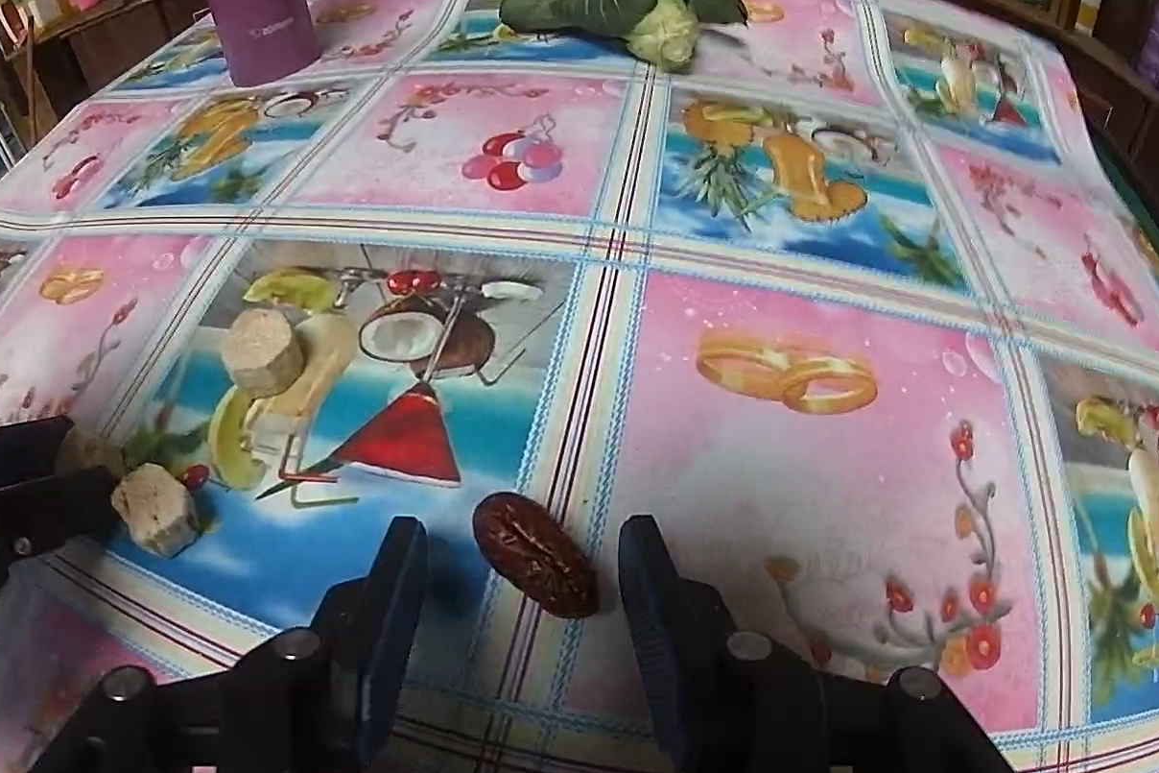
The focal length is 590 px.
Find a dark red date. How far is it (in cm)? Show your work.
Pixel: (536, 561)
Opposite edges: (482, 499), (591, 614)
Span in pixels = sqrt((591 - 482)^2 + (614 - 499)^2) = 158 px
Actual span: about 3.3 cm
Distance from the camera = focal length * actual span / span in pixels = 590 * 3.3 / 158 = 12.3 cm
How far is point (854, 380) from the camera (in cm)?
15.0
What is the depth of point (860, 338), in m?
0.159
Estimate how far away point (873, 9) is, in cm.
29.0
